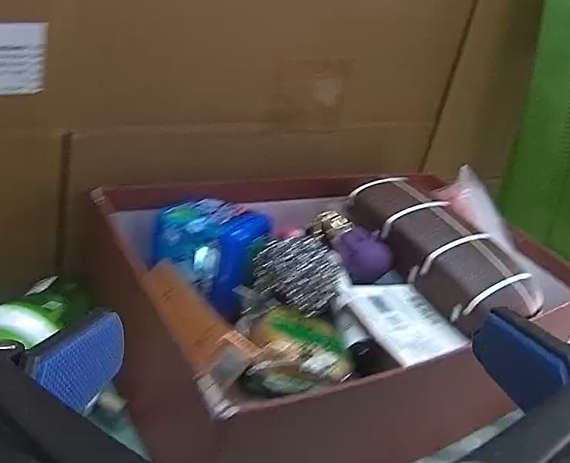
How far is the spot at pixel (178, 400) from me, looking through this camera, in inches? 9.2 inches
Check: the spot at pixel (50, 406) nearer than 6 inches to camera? yep
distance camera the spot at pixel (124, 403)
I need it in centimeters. 31.3 centimeters
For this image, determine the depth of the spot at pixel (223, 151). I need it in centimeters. 38.6 centimeters
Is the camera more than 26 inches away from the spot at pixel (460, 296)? nope
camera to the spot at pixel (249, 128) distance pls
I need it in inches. 15.3 inches
